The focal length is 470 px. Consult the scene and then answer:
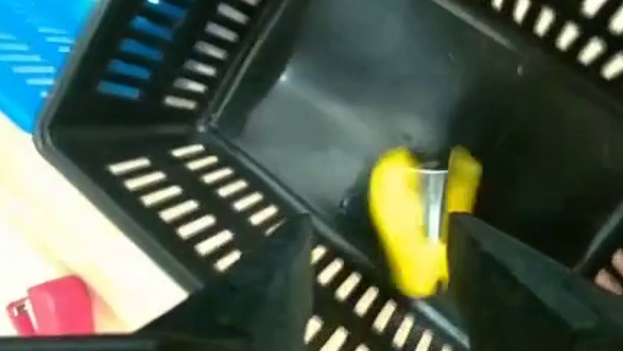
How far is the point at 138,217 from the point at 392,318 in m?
0.076

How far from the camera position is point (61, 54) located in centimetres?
17.0

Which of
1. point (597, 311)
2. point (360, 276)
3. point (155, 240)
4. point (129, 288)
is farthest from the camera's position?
point (129, 288)

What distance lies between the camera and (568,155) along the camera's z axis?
0.434 ft

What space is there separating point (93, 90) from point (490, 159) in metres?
0.117

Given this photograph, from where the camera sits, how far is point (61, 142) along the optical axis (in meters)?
0.130

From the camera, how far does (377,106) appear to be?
150mm

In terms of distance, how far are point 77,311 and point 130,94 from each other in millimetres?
108

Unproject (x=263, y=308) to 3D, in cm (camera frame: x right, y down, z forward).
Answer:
(-0.6, 1.8, 6.6)

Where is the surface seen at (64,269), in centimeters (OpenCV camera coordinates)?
(-10.9, 4.1, 21.4)

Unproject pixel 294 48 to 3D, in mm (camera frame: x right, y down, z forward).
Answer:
(-6, -44, 159)

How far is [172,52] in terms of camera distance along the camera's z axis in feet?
0.473

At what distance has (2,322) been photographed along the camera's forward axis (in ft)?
0.755

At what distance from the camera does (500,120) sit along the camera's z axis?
138mm

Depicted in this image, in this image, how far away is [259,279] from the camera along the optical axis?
74 mm

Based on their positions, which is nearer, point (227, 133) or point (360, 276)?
point (360, 276)

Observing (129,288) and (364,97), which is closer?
(364,97)

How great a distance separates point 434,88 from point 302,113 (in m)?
0.045

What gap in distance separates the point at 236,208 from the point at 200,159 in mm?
24

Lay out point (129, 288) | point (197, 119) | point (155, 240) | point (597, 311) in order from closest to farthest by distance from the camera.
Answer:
point (597, 311)
point (155, 240)
point (197, 119)
point (129, 288)

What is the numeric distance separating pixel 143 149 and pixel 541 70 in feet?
0.401

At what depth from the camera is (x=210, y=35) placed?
0.150 metres

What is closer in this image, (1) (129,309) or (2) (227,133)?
(2) (227,133)
